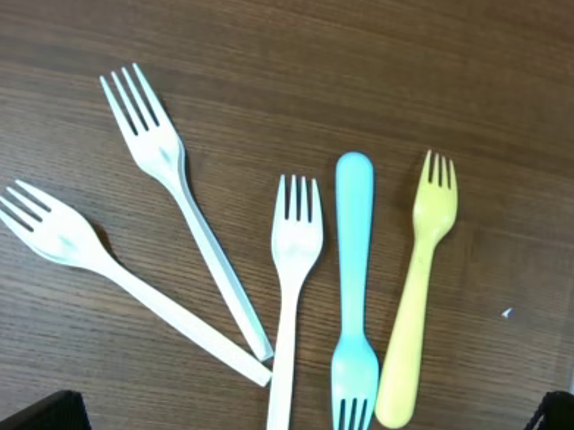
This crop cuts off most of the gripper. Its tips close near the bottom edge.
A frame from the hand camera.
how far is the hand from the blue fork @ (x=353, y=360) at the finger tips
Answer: 15.9 cm
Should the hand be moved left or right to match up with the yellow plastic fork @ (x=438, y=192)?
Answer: Right
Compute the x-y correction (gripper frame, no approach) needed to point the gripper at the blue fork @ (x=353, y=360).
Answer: Right 2.0 cm and down 9.2 cm
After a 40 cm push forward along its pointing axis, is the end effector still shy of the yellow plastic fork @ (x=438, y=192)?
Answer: No
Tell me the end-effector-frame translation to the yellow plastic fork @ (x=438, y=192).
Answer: Right 7.0 cm, down 2.0 cm and forward 18.8 cm
